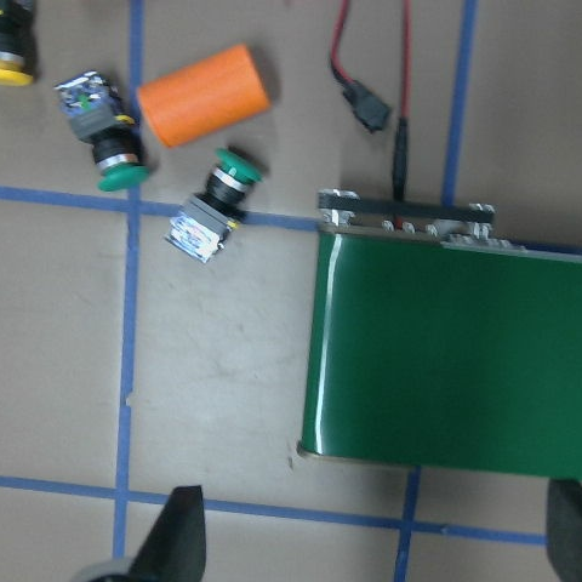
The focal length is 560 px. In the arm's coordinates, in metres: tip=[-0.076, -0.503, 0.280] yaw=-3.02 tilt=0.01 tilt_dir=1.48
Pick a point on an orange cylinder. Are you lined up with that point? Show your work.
Orange cylinder: at (217, 91)
Where the gripper would land: (349, 339)
Gap right in the picture ≈ -0.086 m
Gap up in the picture ≈ 0.165 m
Picture right, in the arm's axes = (cos(yaw), sin(yaw)) = (cos(-3.02), sin(-3.02)) = (-0.993, -0.121)
Picture up, in the arm's axes = (-sin(yaw), cos(yaw)) = (0.121, -0.993)
Move = gap right × picture right + gap up × picture up = -0.086 × (-0.993, -0.121) + 0.165 × (0.121, -0.993) = (0.105, -0.153) m
Target = tip + move = (-0.076, -0.503) + (0.105, -0.153) = (0.029, -0.656) m
Distance to move = √(0.105² + (-0.153)²) = 0.186 m
Lined up (within 0.02 m)? 0.186 ≥ 0.02, so no
